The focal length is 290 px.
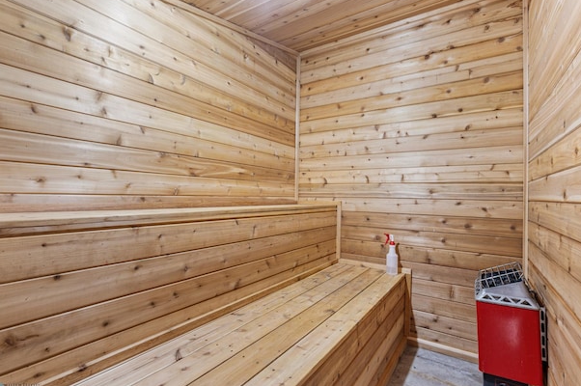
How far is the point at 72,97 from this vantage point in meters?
1.46

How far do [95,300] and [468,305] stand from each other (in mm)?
2365

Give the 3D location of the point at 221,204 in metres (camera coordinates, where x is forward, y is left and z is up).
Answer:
(2.20, 0.52, -0.08)

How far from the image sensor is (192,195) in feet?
6.59

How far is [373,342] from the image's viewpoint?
66.6 inches

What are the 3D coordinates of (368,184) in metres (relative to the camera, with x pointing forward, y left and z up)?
(2.60, -0.70, 0.07)

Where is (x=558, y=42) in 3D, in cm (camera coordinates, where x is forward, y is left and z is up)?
(121, -113, 63)

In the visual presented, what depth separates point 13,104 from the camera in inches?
50.8

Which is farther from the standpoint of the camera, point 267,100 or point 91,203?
point 267,100

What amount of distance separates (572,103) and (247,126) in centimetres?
199

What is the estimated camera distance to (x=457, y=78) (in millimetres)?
2219

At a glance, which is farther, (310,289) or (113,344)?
(310,289)

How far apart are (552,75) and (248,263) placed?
182 centimetres

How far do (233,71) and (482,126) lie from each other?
194 cm

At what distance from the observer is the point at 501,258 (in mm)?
2060

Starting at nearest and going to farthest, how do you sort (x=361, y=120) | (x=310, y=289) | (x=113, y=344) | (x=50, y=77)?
(x=113, y=344), (x=50, y=77), (x=310, y=289), (x=361, y=120)

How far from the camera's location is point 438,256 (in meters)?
2.28

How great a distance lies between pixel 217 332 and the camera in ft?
4.65

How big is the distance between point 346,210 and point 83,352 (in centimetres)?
213

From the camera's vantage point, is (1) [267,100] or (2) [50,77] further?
(1) [267,100]

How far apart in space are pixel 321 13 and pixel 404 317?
8.27ft

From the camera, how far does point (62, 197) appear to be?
143cm

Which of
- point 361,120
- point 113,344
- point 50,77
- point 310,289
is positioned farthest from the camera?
point 361,120
